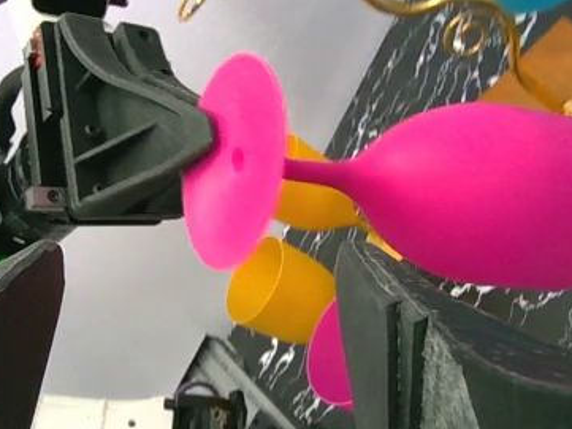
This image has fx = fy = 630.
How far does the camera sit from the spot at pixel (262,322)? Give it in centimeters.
I'd say 52.0 cm.
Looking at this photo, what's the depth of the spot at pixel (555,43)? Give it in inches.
It's 23.3 in away.
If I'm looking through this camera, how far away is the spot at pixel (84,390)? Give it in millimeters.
I'd say 853 mm.
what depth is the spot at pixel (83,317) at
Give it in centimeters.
I'd estimate 83.3 cm.
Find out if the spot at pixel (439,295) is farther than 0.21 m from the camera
No
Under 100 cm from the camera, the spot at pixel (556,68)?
Yes
